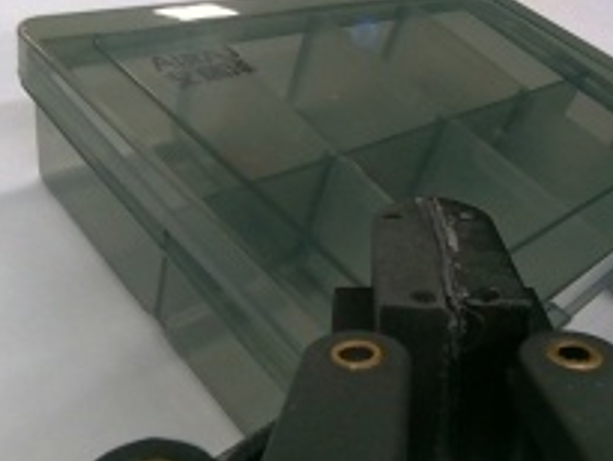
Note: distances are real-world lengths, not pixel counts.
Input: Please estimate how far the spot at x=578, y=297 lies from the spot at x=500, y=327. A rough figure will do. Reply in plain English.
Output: 92 millimeters or so.
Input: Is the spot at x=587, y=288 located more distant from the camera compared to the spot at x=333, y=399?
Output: Yes
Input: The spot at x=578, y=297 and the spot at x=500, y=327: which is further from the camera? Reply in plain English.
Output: That's the spot at x=578, y=297.
